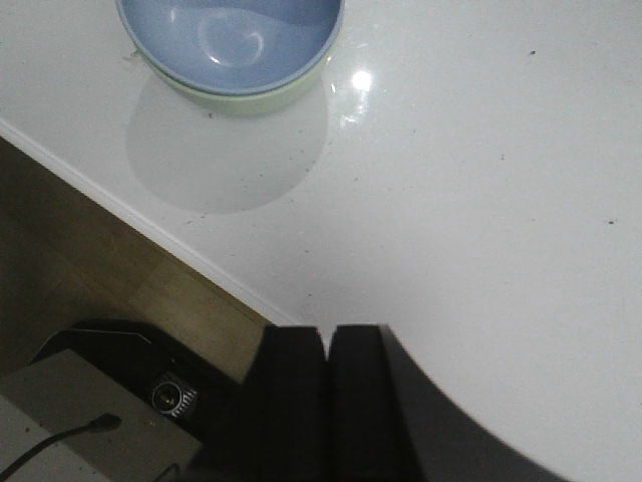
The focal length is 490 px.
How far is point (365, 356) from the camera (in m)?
0.100
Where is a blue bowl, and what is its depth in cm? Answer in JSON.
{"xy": [219, 47], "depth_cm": 36.9}
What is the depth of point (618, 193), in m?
0.345
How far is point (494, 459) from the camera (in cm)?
7.0
